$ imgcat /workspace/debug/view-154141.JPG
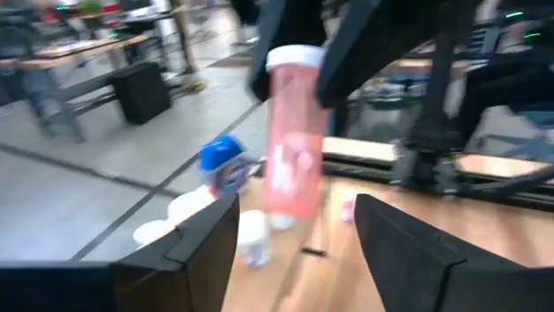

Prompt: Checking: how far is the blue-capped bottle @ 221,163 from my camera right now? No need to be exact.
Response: approx. 0.4 metres

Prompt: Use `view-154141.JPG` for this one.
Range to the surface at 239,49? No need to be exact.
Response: approx. 5.5 metres

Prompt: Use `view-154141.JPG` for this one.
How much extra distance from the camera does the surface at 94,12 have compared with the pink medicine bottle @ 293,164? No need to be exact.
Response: approx. 3.1 metres

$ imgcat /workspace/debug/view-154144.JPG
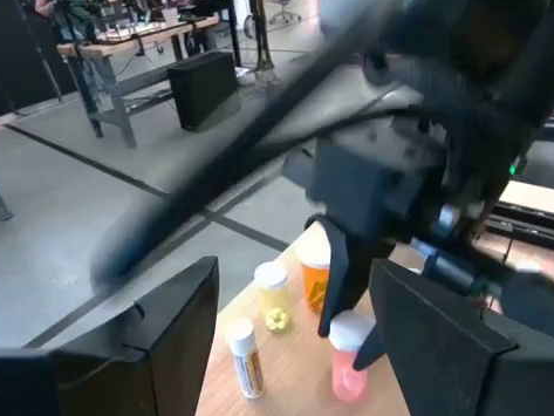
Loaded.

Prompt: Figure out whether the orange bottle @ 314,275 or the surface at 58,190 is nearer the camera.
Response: the orange bottle @ 314,275

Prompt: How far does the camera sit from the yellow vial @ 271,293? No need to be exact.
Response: approx. 0.3 metres

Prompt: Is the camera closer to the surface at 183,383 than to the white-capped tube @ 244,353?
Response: yes

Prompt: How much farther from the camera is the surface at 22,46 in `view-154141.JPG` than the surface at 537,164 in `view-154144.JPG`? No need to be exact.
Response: 0.5 metres

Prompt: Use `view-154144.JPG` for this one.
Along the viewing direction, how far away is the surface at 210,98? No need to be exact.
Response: approx. 3.3 metres

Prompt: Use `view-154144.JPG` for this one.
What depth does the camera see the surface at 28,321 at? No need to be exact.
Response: approx. 1.7 metres

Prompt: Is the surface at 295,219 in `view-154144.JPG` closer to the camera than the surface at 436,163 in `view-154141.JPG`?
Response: no

